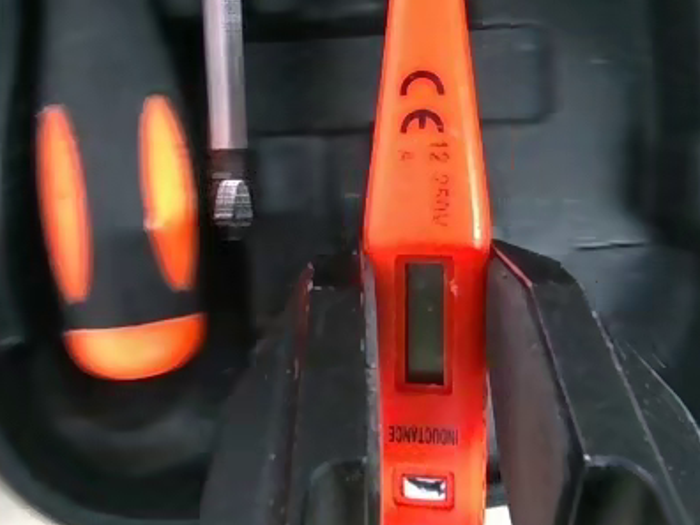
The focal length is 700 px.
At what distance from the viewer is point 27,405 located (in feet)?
0.376

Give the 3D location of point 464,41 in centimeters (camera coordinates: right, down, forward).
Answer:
(1.5, -3.0, 9.3)

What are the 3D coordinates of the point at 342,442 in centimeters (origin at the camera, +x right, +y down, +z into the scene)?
(-0.1, 1.5, 6.1)

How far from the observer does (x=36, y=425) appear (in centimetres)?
11.4

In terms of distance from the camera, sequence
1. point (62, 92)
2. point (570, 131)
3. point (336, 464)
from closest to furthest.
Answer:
point (336, 464) → point (62, 92) → point (570, 131)

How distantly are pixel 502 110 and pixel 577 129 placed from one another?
1.5 cm

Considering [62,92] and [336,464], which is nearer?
[336,464]

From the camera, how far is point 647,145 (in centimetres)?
13.4

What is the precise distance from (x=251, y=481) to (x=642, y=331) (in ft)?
0.320

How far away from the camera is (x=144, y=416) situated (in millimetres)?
120

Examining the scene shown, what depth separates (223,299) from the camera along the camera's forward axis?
123mm

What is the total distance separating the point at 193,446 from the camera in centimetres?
11.9

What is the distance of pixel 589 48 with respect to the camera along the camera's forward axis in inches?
5.27

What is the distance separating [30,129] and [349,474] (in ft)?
0.281

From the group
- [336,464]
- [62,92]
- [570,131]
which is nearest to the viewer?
[336,464]

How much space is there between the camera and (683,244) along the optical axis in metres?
0.130

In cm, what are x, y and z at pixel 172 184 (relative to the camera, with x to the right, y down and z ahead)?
(-2.8, -1.3, 11.2)

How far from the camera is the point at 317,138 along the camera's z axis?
0.124 m

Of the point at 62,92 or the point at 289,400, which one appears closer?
the point at 289,400

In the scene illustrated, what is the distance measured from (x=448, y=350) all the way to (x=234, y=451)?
0.039 m

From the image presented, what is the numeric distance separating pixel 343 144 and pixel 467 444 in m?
0.057

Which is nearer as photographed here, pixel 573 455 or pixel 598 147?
pixel 573 455
